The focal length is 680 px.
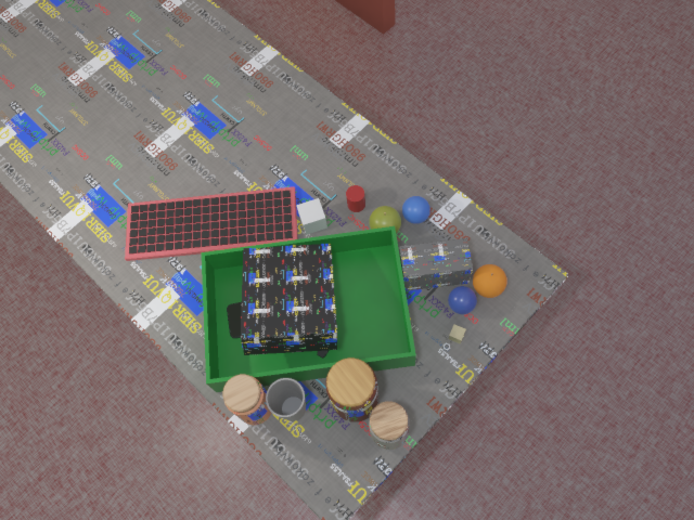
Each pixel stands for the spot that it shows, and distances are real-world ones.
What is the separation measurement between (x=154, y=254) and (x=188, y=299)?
12.3cm

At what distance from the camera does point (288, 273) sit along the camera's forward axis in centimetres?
128.9

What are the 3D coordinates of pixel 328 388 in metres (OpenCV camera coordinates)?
(-0.032, 0.214, 1.141)

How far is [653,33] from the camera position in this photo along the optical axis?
2.32 metres

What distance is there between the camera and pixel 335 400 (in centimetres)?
113.3

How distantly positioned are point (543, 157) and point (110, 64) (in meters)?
1.31

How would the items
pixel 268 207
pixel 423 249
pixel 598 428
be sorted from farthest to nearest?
pixel 598 428, pixel 268 207, pixel 423 249

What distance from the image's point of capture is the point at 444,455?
6.013ft

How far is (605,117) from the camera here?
2205 millimetres

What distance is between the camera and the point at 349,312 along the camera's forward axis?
1.34 m

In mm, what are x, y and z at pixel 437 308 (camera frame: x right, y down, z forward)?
(176, 94, 1334)

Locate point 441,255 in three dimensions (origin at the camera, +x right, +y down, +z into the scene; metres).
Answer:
(0.179, -0.009, 1.294)

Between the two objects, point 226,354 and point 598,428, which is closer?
point 226,354

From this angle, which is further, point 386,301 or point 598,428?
point 598,428

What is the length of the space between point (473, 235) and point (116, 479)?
47.11 inches

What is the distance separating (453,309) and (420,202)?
0.23 metres

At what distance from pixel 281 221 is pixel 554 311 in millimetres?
946

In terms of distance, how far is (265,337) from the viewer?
1.20 metres

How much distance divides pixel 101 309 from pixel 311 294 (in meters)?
1.06

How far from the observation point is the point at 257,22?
8.060 ft

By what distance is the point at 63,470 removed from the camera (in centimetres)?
188.6

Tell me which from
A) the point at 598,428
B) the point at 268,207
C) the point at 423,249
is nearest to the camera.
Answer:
the point at 423,249

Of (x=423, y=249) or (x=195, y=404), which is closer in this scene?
(x=423, y=249)
